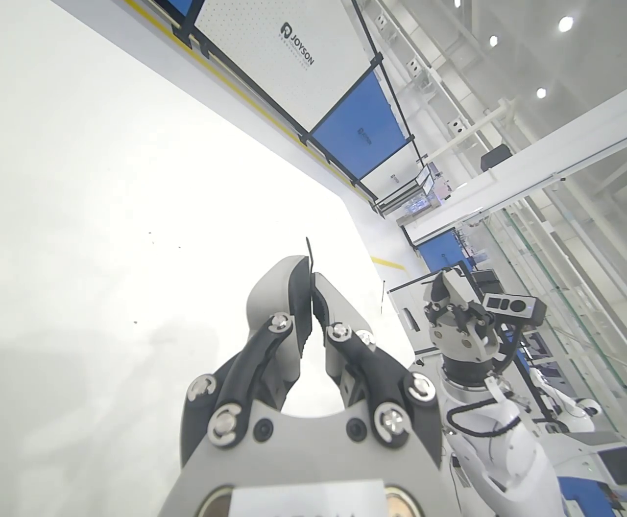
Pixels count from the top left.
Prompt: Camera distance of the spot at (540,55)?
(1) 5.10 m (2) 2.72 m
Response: 2

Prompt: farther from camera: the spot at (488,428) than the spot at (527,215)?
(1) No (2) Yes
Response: 1

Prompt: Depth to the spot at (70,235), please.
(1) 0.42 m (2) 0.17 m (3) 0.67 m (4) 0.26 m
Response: 2

